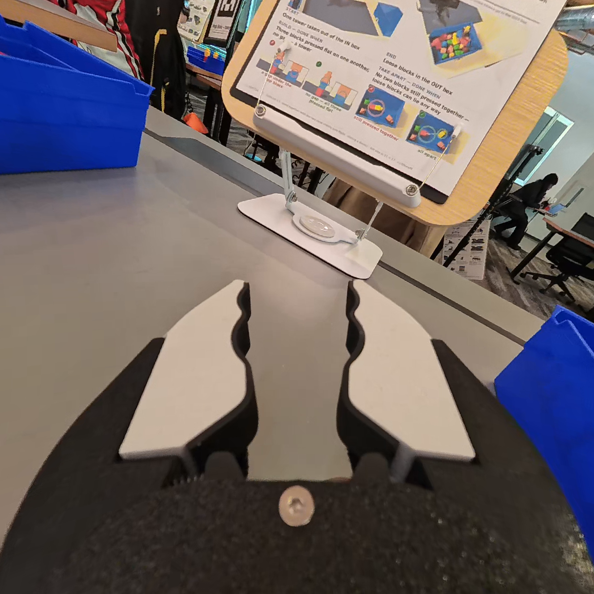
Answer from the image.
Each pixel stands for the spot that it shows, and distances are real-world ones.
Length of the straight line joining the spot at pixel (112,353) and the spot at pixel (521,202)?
around 5738 millimeters
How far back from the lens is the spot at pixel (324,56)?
around 342 millimeters
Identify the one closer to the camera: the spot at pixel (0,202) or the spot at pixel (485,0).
the spot at pixel (0,202)
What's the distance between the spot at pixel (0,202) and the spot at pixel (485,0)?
around 522 millimeters
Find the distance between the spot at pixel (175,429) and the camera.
around 64 millimeters
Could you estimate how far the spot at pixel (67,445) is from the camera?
around 61 millimeters
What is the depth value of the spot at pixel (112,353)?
around 188 millimeters
